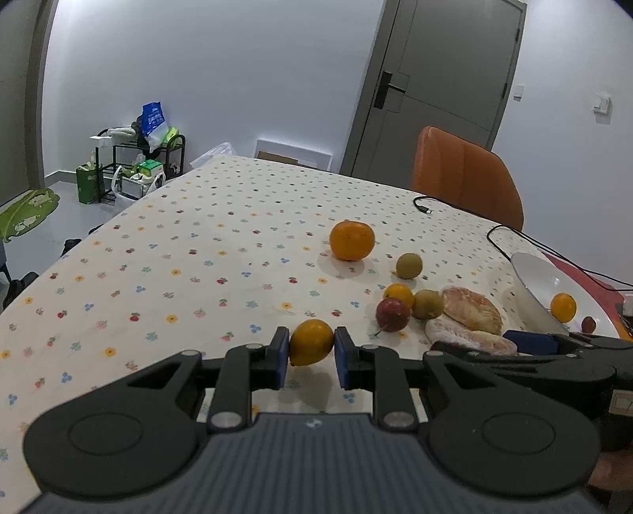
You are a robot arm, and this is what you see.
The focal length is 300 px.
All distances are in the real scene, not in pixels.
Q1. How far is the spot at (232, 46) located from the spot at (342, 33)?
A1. 2.1 feet

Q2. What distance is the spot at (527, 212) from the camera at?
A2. 3.8 feet

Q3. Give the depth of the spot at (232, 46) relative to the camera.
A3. 4.4 feet

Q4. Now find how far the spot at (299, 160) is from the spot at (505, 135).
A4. 4.2 feet

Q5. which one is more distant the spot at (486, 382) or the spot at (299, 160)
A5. the spot at (299, 160)

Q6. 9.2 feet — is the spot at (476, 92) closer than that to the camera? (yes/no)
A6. yes

